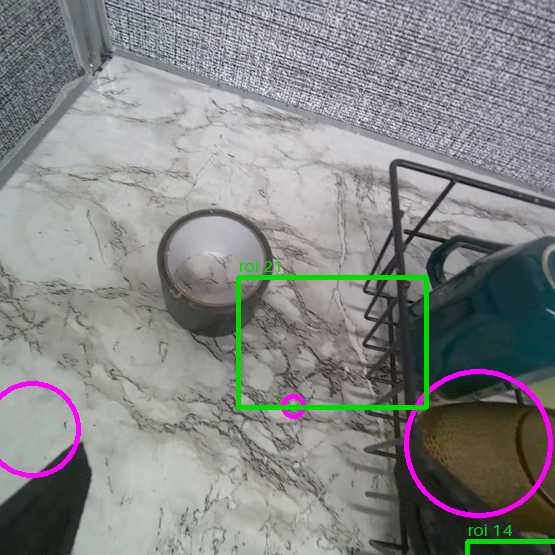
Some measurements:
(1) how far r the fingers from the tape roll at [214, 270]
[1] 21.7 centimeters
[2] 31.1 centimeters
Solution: [1] 21.7 centimeters
